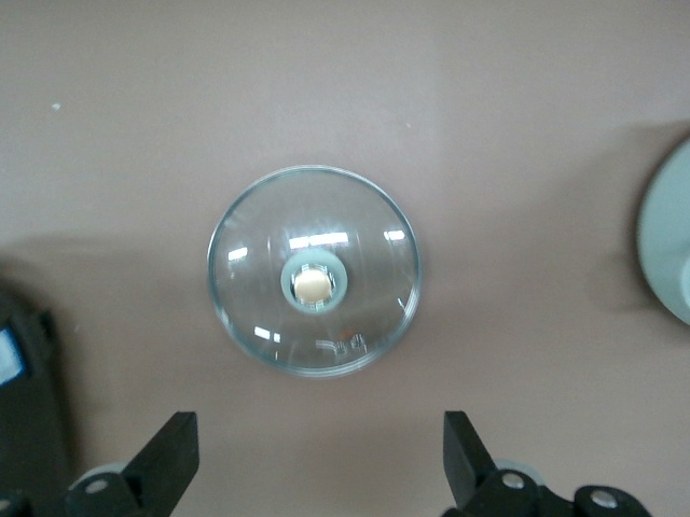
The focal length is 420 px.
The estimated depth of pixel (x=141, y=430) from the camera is 500 mm.
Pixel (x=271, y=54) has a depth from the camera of 435 mm.
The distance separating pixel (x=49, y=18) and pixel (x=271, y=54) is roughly 227 mm.
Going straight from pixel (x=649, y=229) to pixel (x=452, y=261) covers 206 mm.
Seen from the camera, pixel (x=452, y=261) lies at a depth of 476 mm.
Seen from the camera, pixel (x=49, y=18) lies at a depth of 424 mm.
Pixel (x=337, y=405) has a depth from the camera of 501 mm.
